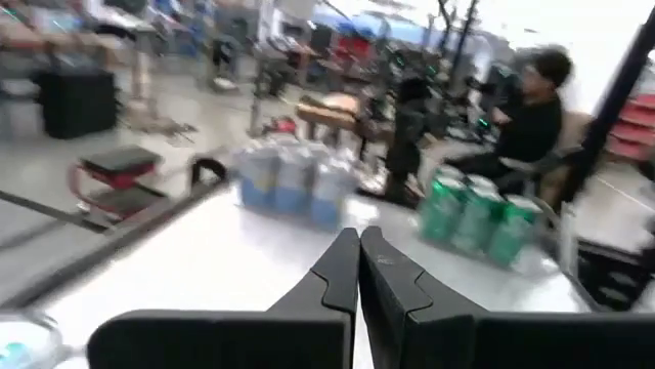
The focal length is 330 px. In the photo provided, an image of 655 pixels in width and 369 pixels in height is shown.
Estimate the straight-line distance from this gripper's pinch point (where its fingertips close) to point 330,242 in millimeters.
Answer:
494

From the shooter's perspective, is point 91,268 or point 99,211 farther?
point 99,211

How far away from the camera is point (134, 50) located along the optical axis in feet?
13.034

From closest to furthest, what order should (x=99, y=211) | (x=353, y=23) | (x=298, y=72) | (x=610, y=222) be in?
(x=99, y=211), (x=610, y=222), (x=353, y=23), (x=298, y=72)

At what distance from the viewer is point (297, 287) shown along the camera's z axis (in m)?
0.068

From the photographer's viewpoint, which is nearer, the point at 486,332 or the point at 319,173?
the point at 486,332

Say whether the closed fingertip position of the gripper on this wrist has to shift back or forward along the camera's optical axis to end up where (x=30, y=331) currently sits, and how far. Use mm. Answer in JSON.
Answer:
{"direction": "forward", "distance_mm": 230}

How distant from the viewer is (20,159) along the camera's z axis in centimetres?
260.8

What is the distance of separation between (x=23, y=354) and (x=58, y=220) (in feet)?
6.989

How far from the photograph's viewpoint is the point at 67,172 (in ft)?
8.312

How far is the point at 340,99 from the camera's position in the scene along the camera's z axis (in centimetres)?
215.9

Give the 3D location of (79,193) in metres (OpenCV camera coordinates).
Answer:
(-1.626, 0.035, 2.129)

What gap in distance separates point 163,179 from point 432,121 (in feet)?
8.491

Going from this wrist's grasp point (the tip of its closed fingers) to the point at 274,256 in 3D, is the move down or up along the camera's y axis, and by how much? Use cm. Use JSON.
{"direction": "down", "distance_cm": 9.1}

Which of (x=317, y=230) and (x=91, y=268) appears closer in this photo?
(x=91, y=268)

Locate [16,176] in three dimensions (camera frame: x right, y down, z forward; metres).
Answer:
(-2.246, -0.079, 2.354)

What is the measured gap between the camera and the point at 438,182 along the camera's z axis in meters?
0.637

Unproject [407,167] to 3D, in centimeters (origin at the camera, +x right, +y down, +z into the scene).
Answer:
(17.9, -4.7, 76.4)

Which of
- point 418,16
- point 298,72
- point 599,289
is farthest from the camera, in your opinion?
point 298,72

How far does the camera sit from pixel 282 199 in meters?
0.648

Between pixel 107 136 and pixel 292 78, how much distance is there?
2.493m

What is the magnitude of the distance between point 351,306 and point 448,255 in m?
0.613

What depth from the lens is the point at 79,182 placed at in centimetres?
216.1

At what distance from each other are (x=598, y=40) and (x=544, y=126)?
2.524 meters

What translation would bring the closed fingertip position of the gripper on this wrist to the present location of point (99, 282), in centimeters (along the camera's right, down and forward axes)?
(-30.1, 10.0, 30.5)

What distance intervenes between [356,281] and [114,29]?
4.713 metres

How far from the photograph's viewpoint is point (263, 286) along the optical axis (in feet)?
1.519
